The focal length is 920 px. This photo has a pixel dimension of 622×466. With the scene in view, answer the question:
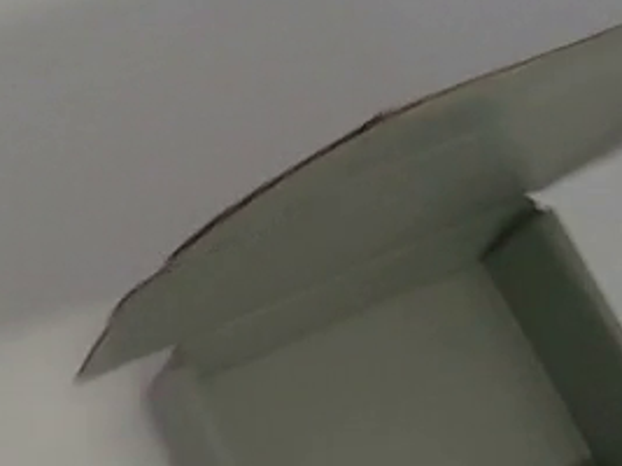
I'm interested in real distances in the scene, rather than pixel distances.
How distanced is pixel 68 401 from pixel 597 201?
9.42 inches

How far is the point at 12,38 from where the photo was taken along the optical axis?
0.336 meters

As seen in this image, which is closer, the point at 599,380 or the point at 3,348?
the point at 3,348

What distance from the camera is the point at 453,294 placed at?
363mm

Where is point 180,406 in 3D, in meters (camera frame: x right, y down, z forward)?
(-0.044, 0.058, 0.302)

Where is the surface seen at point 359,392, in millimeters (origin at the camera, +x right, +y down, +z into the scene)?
(17, 57, 331)

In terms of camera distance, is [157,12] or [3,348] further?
[157,12]

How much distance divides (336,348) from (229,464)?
0.061 meters

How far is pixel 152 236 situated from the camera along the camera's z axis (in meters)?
0.325

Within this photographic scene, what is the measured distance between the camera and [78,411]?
288mm

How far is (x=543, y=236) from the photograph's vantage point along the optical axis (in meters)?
0.350

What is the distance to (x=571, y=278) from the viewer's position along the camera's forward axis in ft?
1.139

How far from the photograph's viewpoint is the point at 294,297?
0.312 m

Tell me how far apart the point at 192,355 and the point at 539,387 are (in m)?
0.137

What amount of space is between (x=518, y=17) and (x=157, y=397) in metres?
0.246

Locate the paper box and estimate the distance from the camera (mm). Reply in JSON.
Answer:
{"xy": [418, 464], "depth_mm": 328}

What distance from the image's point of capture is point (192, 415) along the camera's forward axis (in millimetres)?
303
